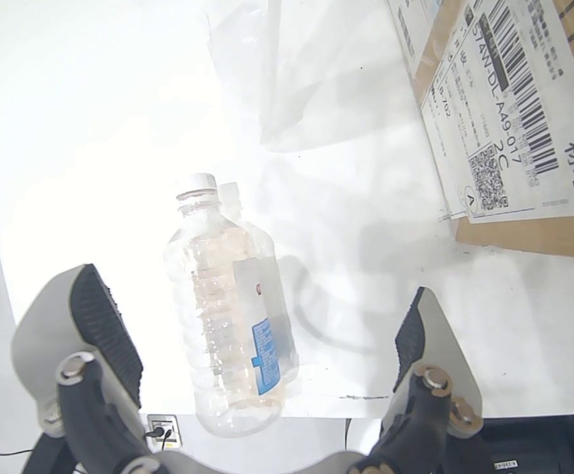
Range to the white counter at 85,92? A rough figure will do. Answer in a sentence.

Looking through the camera, the white counter at 85,92 is about 25 cm away.

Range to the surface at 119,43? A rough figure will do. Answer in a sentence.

Looking through the camera, the surface at 119,43 is about 24 cm away.

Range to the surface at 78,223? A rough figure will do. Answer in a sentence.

Looking through the camera, the surface at 78,223 is about 25 cm away.

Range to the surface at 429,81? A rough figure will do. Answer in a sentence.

Looking through the camera, the surface at 429,81 is about 16 cm away.

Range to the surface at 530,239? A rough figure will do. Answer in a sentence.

Looking through the camera, the surface at 530,239 is about 11 cm away.

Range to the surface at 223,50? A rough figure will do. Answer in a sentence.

Looking through the camera, the surface at 223,50 is about 23 cm away.

